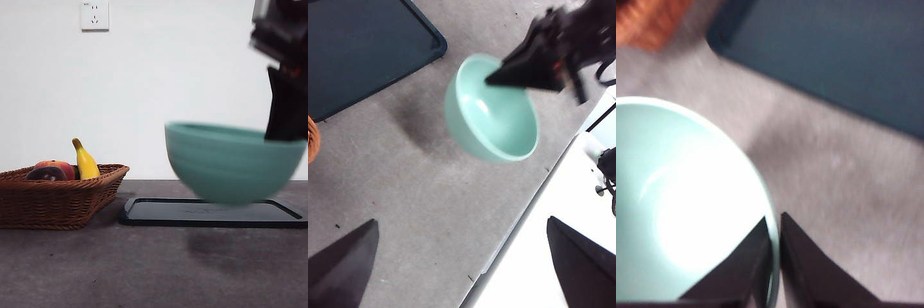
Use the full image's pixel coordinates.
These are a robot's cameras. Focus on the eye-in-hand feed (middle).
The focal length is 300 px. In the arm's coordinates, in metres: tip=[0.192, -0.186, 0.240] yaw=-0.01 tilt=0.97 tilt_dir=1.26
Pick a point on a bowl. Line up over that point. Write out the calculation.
Bowl: pixel (494, 117)
Where the gripper would land: (377, 292)
Gap right in the image ≈ 0.112 m
Gap up in the image ≈ 0.209 m
Image right, in the arm's axes = (cos(yaw), sin(yaw)) = (cos(-0.01), sin(-0.01)) = (1.000, -0.010)
Image up, in the arm's axes = (-sin(yaw), cos(yaw)) = (0.010, 1.000)
Move = gap right × image right + gap up × image up = 0.112 × (1.000, -0.010) + 0.209 × (0.010, 1.000) = (0.114, 0.208) m
New position = tip + move = (0.192, -0.186) + (0.114, 0.208) = (0.306, 0.022) m
Length of the move = √(0.114² + 0.208²) = 0.237 m
Lined up already (within 0.02 m)? 0.237 ≥ 0.02, so no
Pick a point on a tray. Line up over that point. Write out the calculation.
Tray: pixel (335, 50)
Where the gripper would land: (377, 292)
Gap right in the image ≈ -0.099 m
Gap up in the image ≈ 0.280 m
Image right, in the arm's axes = (cos(yaw), sin(yaw)) = (cos(-0.01), sin(-0.01)) = (1.000, -0.010)
Image up, in the arm's axes = (-sin(yaw), cos(yaw)) = (0.010, 1.000)
Move = gap right × image right + gap up × image up = -0.099 × (1.000, -0.010) + 0.280 × (0.010, 1.000) = (-0.096, 0.281) m
New position = tip + move = (0.192, -0.186) + (-0.096, 0.281) = (0.096, 0.095) m
Length of the move = √((-0.096)² + 0.281²) = 0.297 m
Lined up already (within 0.02 m)? 0.297 ≥ 0.02, so no
